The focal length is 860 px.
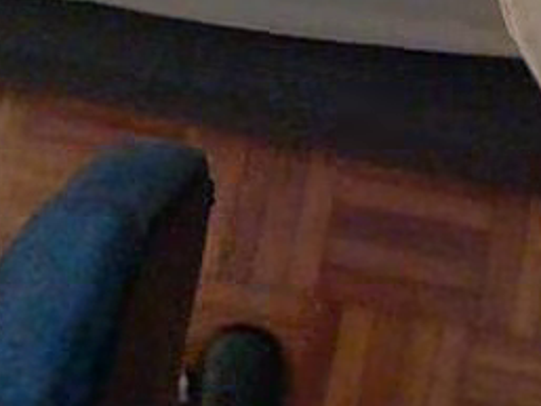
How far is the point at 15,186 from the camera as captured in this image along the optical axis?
72.8 cm

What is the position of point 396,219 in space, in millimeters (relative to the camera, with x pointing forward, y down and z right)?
(716, 14, 105)

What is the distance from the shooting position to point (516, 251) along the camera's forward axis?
27.34 inches

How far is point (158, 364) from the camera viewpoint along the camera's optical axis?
84mm

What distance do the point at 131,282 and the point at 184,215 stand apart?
1.9 cm

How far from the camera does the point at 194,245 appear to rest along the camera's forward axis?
0.322 ft

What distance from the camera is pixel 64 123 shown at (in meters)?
0.716

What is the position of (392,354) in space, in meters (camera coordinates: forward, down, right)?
(0.723, 0.126, 0.102)

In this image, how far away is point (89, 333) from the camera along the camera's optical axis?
0.067 meters

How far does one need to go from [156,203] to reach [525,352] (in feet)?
2.179

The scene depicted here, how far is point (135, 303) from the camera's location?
0.243 ft

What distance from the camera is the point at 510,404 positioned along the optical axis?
0.704 metres

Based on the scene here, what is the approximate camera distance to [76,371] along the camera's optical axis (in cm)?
6.5

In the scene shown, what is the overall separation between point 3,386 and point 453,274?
2.190ft

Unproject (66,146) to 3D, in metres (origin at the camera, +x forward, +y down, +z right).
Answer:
(0.716, -0.048, -0.162)
